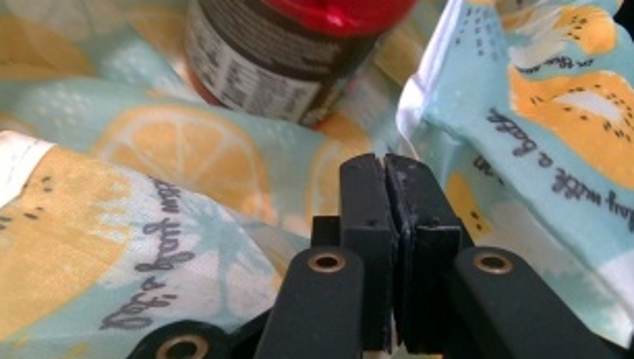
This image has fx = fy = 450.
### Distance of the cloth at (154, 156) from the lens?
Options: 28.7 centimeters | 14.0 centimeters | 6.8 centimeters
14.0 centimeters

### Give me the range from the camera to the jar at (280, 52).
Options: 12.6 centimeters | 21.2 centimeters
12.6 centimeters

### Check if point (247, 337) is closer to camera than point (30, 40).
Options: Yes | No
Yes

